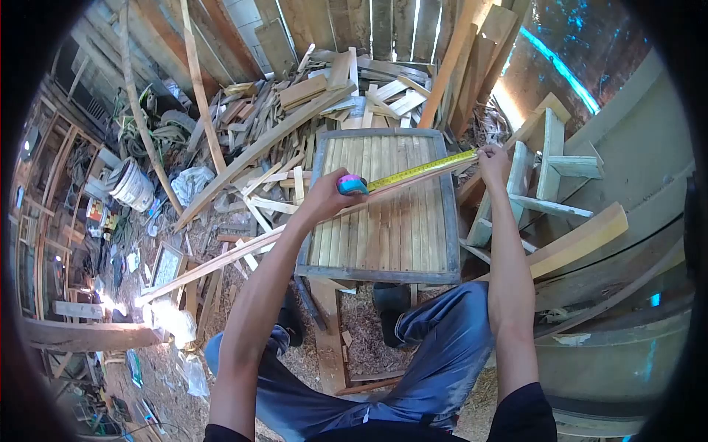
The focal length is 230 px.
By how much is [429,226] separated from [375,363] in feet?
1.74

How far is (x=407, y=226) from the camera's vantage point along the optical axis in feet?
1.56

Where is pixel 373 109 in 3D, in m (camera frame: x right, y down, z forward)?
(0.066, -0.495, 0.855)

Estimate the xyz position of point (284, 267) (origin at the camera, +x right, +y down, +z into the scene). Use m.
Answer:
(-0.106, 0.058, 0.315)

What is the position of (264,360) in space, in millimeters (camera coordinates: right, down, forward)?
(-190, 273, 379)

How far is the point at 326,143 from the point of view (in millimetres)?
584

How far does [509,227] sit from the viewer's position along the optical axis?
1.030 ft

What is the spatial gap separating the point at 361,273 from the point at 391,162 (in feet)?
0.92

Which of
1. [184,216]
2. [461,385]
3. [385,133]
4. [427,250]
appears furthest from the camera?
[184,216]

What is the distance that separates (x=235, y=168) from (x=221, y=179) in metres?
0.11

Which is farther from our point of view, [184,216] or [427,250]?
[184,216]

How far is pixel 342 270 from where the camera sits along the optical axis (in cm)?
44.7

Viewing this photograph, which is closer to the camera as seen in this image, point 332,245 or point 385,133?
point 332,245

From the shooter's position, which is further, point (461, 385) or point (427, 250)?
point (427, 250)

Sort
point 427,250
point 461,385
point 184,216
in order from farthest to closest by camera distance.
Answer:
point 184,216 → point 427,250 → point 461,385

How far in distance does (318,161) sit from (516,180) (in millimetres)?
563

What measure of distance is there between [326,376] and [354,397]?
0.754ft

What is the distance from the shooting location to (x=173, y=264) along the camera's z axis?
2.199 feet

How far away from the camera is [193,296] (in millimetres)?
717

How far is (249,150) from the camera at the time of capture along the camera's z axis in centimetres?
90.5

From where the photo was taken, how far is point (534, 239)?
548 millimetres

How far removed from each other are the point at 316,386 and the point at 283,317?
30.9 centimetres

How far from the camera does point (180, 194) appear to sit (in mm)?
1084
